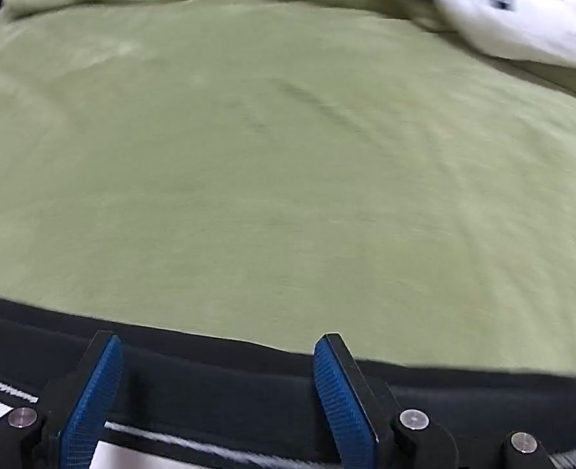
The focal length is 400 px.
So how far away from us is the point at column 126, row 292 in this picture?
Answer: About 18.3 cm
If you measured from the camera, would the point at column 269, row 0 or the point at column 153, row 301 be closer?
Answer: The point at column 153, row 301
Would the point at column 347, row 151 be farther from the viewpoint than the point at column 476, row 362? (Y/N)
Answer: Y
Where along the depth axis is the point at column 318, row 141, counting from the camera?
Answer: About 26.4 cm
